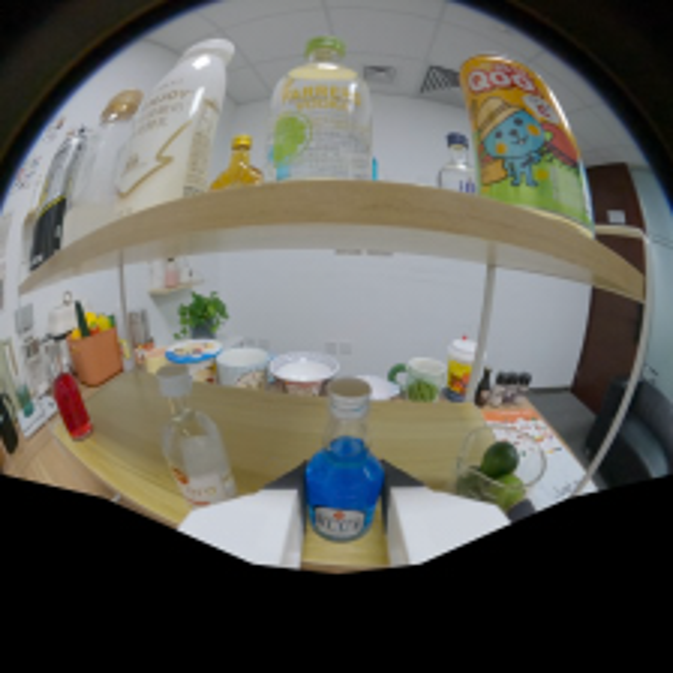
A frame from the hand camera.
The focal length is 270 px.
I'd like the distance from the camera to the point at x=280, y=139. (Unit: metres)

The point at x=280, y=139 has a depth from the camera of 0.063 m.

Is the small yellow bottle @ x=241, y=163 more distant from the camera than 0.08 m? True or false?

True.

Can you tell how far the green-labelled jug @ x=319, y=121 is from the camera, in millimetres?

The depth of the green-labelled jug @ x=319, y=121 is 59 mm.

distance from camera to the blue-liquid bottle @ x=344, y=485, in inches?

The blue-liquid bottle @ x=344, y=485 sits 4.2 in from the camera.

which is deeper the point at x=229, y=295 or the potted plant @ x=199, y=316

Between the potted plant @ x=199, y=316 and the point at x=229, y=295, the one that lies farther from the camera is the point at x=229, y=295.

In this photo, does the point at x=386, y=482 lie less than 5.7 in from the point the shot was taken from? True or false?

True.

